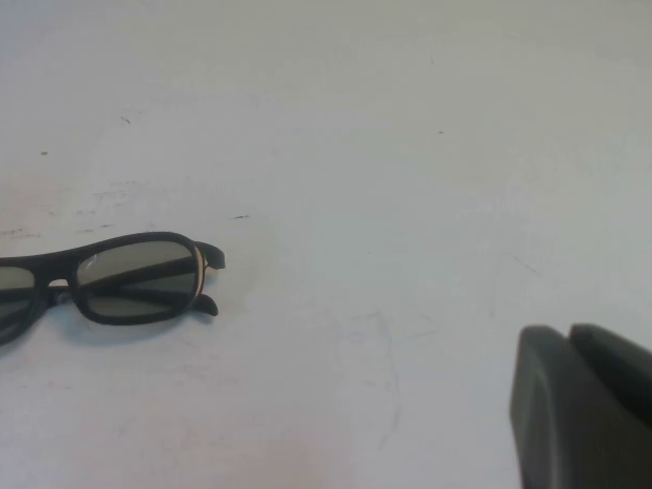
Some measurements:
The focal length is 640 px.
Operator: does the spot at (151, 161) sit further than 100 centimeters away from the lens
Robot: Nope.
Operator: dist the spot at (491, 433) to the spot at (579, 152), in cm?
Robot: My estimate is 23.9 centimeters.
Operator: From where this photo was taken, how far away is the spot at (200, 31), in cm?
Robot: Its depth is about 67.2 centimeters.
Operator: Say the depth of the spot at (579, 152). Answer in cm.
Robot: 45.0 centimeters or so.
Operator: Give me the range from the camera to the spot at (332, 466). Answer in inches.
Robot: 11.4 inches.
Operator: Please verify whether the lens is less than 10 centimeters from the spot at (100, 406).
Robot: Nope.
